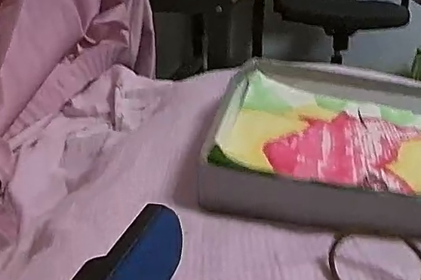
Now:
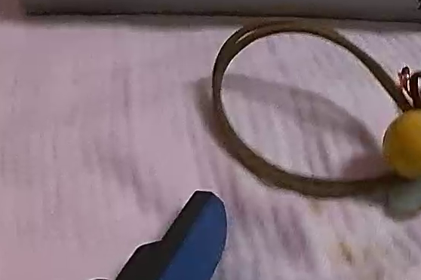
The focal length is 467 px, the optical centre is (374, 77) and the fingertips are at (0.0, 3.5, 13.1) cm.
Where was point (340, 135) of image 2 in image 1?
out of view
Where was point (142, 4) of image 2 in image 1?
[281, 215]
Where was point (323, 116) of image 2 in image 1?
[387, 279]
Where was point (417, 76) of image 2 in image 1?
out of view
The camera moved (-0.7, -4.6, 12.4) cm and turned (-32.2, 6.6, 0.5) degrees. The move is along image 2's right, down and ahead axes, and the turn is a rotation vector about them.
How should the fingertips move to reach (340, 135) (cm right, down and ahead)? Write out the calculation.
Same point in image 1: out of view, so can't triangulate
Depth ≈ 13.7 cm
Right of the camera = (x − centre x) × depth ÷ focal length = (340 − 374) × 13.7 ÷ 467 = -1.0 cm
Down from the camera = (y − centre y) × depth ÷ focal length = (135 − 77) × 13.7 ÷ 467 = 1.7 cm
Offset = (right, down, depth) − fingertips = (-1.0, 1.7, 13.7) − (0.0, 3.5, 13.1) = (-1.0, -1.8, 0.6) cm
Between the fingers? maybe
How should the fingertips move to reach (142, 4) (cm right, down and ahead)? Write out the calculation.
Same point in image 1: (281, 215)
Lens distortion: too large to triangulate
Depth ≈ 15.4 cm
Right of the camera ≈ -8.5 cm
Down from the camera ≈ -2.7 cm
Offset = (right, down, depth) − fingertips = (-8.5, -2.7, 15.4) − (0.0, 3.5, 13.1) = (-8.5, -6.2, 2.3) cm
Between the fingers? no
